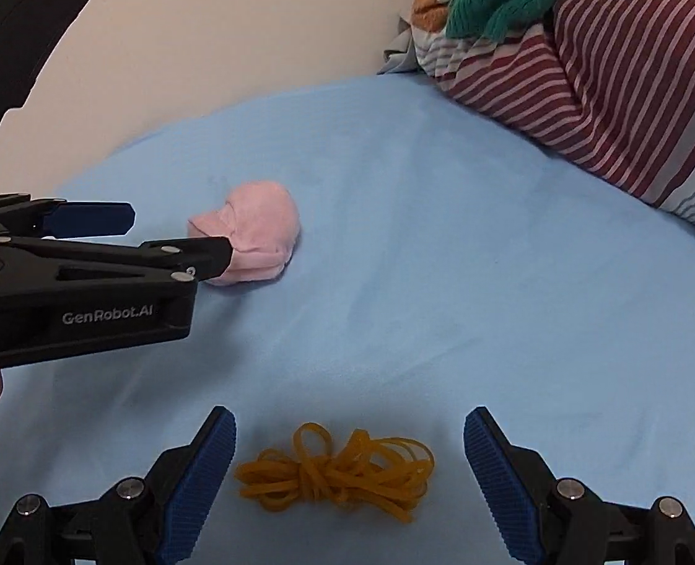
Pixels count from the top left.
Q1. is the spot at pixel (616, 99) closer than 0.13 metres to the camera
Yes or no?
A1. no

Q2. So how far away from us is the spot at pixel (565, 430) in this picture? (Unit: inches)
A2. 5.6 inches

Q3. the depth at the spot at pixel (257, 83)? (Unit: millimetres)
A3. 469 millimetres

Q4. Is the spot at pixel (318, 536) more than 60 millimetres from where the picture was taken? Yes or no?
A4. yes

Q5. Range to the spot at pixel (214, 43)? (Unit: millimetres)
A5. 403 millimetres

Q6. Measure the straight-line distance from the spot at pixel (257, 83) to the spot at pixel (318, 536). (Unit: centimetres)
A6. 52.3 centimetres

